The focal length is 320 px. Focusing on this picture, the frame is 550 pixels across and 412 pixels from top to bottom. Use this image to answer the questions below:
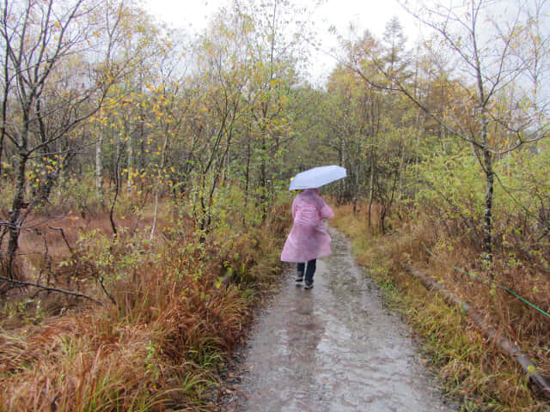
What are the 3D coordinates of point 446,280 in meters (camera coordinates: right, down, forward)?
(2.49, 1.08, 4.71)

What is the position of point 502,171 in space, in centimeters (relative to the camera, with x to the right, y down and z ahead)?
(371, -57, 530)

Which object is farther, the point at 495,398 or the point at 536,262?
the point at 536,262

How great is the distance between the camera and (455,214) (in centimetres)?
514

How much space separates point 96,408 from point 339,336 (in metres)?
2.86

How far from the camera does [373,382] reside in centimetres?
310

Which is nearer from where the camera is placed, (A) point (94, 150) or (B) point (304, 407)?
(B) point (304, 407)

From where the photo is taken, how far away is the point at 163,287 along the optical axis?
3.55m

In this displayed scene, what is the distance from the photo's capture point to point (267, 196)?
8.90 m

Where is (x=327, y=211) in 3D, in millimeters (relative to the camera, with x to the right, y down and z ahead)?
(1023, 108, 6285)

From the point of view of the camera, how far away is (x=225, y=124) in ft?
19.7

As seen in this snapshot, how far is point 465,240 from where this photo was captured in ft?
17.3

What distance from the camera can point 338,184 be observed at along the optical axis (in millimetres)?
22422

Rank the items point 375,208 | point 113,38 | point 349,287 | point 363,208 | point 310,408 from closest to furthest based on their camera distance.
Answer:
1. point 310,408
2. point 349,287
3. point 113,38
4. point 375,208
5. point 363,208

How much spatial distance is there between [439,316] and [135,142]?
1829cm

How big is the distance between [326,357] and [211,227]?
2.61 metres

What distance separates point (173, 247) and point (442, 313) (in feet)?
11.9

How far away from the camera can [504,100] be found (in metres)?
3.98

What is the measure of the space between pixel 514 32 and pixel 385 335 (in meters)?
4.14

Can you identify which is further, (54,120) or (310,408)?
(54,120)

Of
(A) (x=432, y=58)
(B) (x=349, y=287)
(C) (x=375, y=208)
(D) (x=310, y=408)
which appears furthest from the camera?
(C) (x=375, y=208)

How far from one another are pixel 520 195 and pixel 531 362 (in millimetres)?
2618

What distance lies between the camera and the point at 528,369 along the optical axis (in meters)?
2.68
